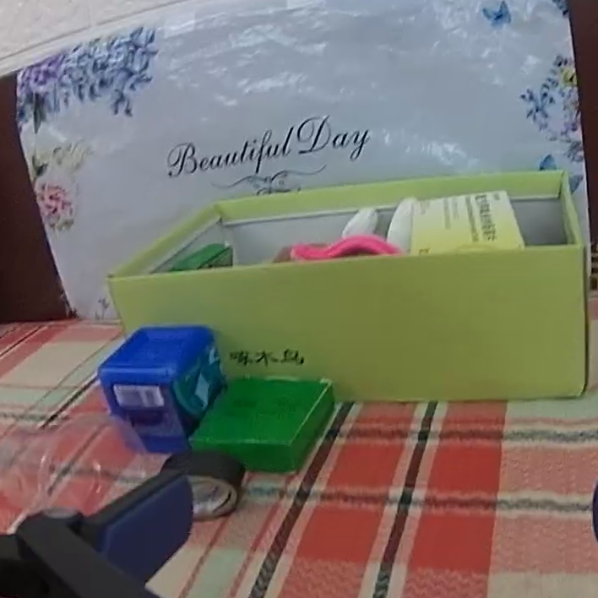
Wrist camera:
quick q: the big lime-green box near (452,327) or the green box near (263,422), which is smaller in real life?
the green box
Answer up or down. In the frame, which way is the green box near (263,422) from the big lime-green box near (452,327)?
down
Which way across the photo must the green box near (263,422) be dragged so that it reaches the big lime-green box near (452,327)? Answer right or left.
right
